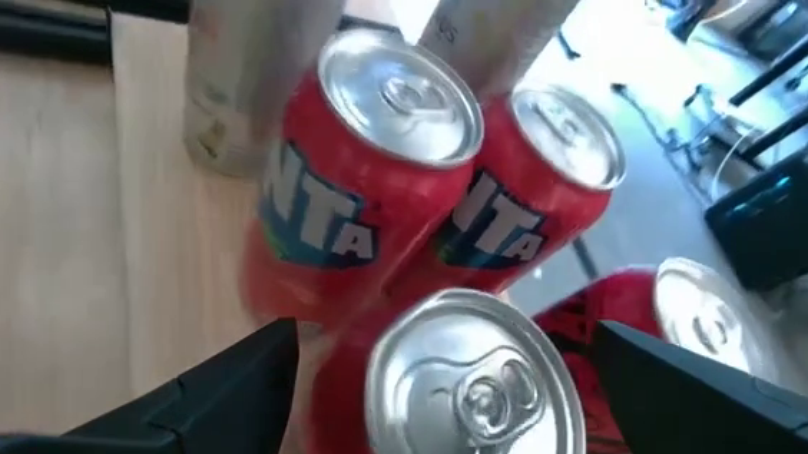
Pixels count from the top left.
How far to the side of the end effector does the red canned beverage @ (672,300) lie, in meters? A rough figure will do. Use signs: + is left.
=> -0.07
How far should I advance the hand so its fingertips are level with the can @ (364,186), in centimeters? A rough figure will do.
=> 3
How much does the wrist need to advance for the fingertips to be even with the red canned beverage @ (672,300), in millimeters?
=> 35
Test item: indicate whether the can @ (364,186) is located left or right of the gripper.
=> left
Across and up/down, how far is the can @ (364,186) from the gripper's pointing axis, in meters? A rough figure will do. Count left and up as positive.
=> [0.02, 0.03]
